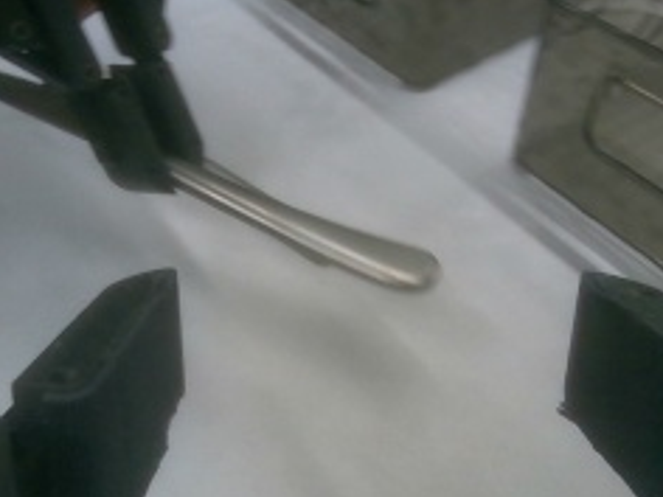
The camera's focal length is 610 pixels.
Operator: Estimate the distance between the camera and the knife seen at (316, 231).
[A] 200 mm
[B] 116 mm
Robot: [A]
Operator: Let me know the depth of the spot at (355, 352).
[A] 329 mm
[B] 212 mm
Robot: [B]
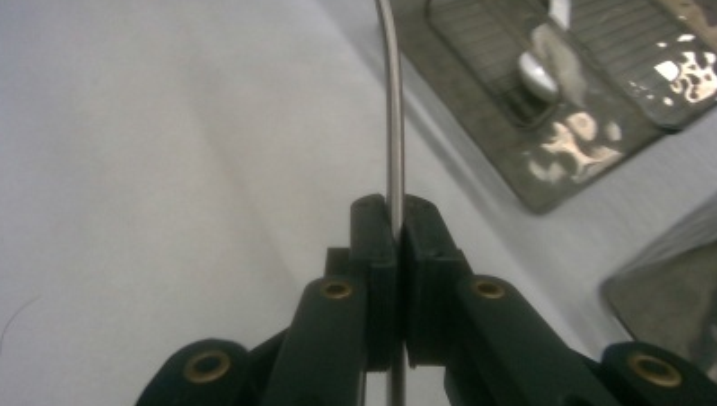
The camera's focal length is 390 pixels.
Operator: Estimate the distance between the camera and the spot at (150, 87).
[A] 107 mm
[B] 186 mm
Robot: [B]
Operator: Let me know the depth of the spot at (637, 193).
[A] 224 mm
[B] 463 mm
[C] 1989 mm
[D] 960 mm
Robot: [A]
